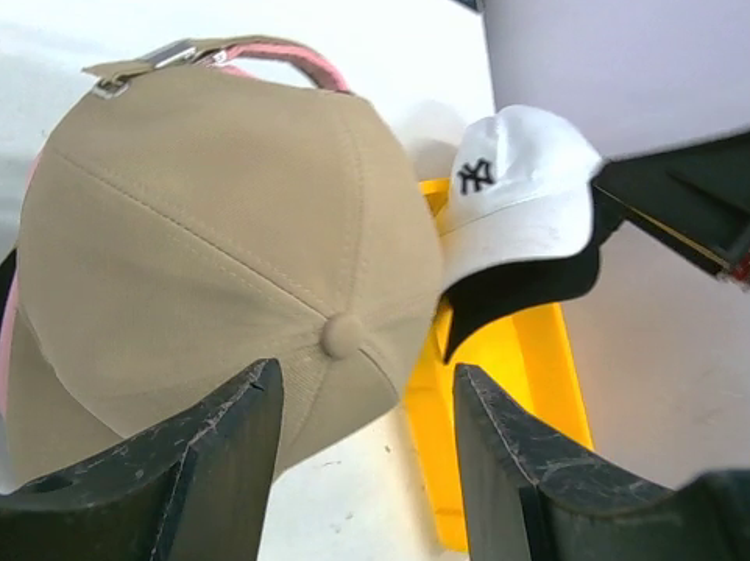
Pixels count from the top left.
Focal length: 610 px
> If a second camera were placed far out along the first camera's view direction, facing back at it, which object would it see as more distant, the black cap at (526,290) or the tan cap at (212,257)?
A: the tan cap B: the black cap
A: the tan cap
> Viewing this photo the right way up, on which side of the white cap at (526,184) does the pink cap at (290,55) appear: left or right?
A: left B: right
A: left
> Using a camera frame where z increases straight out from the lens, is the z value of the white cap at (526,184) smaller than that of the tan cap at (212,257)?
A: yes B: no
B: no
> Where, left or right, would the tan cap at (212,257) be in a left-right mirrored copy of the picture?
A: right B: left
A: right
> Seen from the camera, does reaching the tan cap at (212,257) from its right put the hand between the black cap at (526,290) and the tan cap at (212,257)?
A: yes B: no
A: yes
